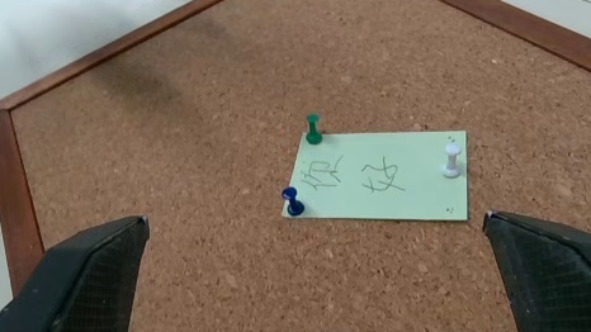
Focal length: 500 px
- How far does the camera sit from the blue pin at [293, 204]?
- 8.5 in.
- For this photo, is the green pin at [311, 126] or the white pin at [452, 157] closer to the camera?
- The white pin.
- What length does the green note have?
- 3.0 in.
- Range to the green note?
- 8.6 in.
